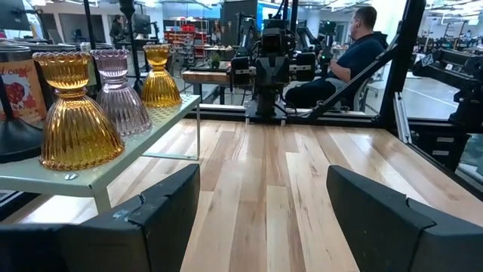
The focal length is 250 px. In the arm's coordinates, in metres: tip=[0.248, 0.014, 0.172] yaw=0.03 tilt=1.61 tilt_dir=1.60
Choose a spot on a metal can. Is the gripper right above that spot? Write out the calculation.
Metal can: pixel (17, 66)
Where the gripper would land: below the image
Gap right in the image ≈ -0.252 m
Gap up in the image ≈ 0.169 m
Image right, in the arm's axes = (cos(yaw), sin(yaw)) = (cos(0.03), sin(0.03)) = (1.000, 0.030)
Image up, in the arm's axes = (-sin(yaw), cos(yaw)) = (-0.030, 1.000)
Move = gap right × image right + gap up × image up = -0.252 × (1.000, 0.030) + 0.169 × (-0.030, 1.000) = (-0.257, 0.161) m
New position = tip + move = (0.248, 0.014) + (-0.257, 0.161) = (-0.009, 0.175) m
Distance to move = √((-0.257)² + 0.161²) = 0.303 m
Lined up (within 0.02 m)? 0.303 ≥ 0.02, so no
